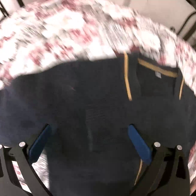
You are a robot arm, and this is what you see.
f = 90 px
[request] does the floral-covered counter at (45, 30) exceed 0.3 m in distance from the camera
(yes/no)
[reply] no
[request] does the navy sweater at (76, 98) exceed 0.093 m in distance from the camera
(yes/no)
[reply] yes
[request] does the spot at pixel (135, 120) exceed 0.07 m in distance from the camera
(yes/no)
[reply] yes
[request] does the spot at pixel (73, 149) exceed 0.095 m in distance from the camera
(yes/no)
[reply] yes
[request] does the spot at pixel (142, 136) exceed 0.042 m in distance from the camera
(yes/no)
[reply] yes
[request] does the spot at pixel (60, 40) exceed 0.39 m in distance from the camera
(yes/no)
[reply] no
